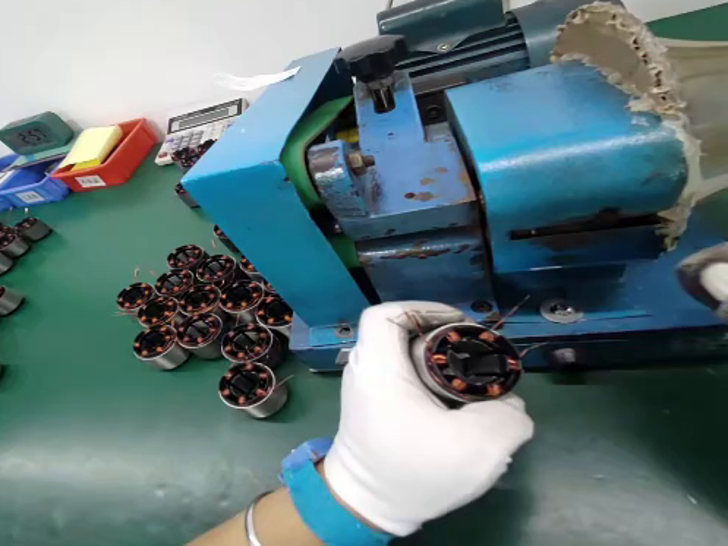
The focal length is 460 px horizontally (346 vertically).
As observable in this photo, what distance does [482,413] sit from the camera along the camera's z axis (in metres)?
0.209

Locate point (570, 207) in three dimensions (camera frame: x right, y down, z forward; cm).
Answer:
(8.8, -4.0, 22.9)

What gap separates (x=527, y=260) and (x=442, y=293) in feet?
0.200

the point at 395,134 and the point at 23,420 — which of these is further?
the point at 23,420

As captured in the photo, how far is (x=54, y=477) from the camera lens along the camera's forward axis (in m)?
0.353

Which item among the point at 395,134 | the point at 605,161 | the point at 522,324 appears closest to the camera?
the point at 605,161

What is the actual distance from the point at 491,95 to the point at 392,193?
102 millimetres

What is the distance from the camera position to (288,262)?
259 millimetres

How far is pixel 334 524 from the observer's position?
0.216 metres

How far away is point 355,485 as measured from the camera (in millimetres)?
221

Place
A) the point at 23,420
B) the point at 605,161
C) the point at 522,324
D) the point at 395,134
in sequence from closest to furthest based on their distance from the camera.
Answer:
1. the point at 605,161
2. the point at 395,134
3. the point at 522,324
4. the point at 23,420

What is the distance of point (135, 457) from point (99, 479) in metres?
0.034

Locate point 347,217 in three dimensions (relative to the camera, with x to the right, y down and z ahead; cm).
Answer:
(-1.0, -3.8, 23.7)

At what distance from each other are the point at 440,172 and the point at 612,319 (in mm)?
157

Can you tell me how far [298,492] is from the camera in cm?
23.3

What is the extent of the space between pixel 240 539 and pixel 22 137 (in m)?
0.975

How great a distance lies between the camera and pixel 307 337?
1.098 feet

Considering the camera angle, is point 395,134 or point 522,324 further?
point 522,324

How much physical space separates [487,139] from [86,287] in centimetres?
56.0

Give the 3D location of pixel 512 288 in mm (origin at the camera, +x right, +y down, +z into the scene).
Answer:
(91, 12, 331)

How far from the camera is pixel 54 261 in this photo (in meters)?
0.647

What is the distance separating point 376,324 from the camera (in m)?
0.226
